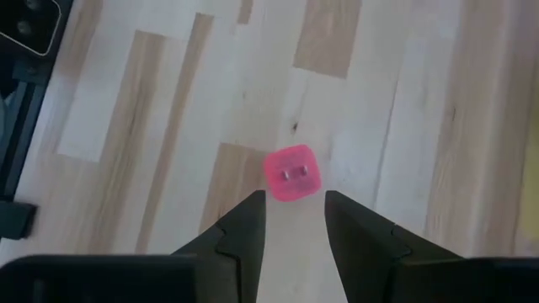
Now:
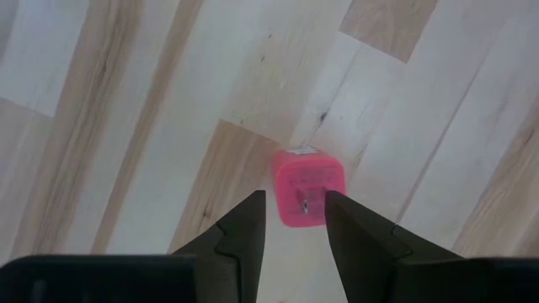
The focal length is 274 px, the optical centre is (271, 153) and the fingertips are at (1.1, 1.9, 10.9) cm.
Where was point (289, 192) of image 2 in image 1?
[277, 173]
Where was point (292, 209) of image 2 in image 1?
[281, 187]
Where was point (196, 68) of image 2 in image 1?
[199, 109]
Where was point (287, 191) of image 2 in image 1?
[276, 173]
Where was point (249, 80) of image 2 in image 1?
[237, 111]
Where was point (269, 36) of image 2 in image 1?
[246, 79]
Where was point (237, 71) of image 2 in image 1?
[228, 106]
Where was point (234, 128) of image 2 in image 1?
[231, 147]
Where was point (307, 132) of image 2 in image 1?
[286, 140]
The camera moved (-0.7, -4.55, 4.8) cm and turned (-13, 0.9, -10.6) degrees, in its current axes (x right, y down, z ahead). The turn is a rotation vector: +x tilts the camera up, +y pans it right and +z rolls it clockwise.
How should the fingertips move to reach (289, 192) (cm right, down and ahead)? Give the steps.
Match in image 1: (277, 173)
Lens distortion: small
Without the rotation = (277, 173) rotated by (13, -0.9, 10.6) degrees = (275, 111)
Parallax in y = 111 - 192 = -81 px
Pixels from centre = 111 - 153 = -42 px
Depth = (focal length * move down - pixels from centre * move ahead) / parallax = (274 * (-4.55) - (-42) * 4.8) / (-81) = (-1246.7 - (-201.6)) / (-81) = -1045.1 / (-81) = 12.9 cm
Right of the camera = (x - centre x) * depth / focal length = (289 - 271) * 12.9 / 274 = 0.8 cm
Down from the camera = (y - centre y) * depth / focal length = (192 - 153) * 12.9 / 274 = 1.8 cm
From the fingertips = (right, down, depth) - fingertips = (0.8, 1.8, 12.9) - (1.1, 1.9, 10.9) = (-0.3, -0.1, 2.0) cm
Between the fingers? no
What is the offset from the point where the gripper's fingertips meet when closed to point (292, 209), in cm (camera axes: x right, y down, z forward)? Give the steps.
Match in image 1: (281, 187)
Lens distortion: small
Without the rotation = (281, 187) rotated by (13, -0.9, 10.6) degrees = (276, 126)
Parallax in y = 126 - 209 = -83 px
Pixels from centre = 126 - 153 = -27 px
Depth = (focal length * move down - pixels from centre * move ahead) / parallax = (274 * (-4.55) - (-27) * 4.8) / (-83) = (-1246.7 - (-129.6)) / (-83) = -1117.1 / (-83) = 13.5 cm
Right of the camera = (x - centre x) * depth / focal length = (292 - 271) * 13.5 / 274 = 1.0 cm
Down from the camera = (y - centre y) * depth / focal length = (209 - 153) * 13.5 / 274 = 2.8 cm
From the fingertips = (right, down, depth) - fingertips = (1.0, 2.8, 13.5) - (1.1, 1.9, 10.9) = (-0.1, 0.9, 2.6) cm
Between the fingers? no
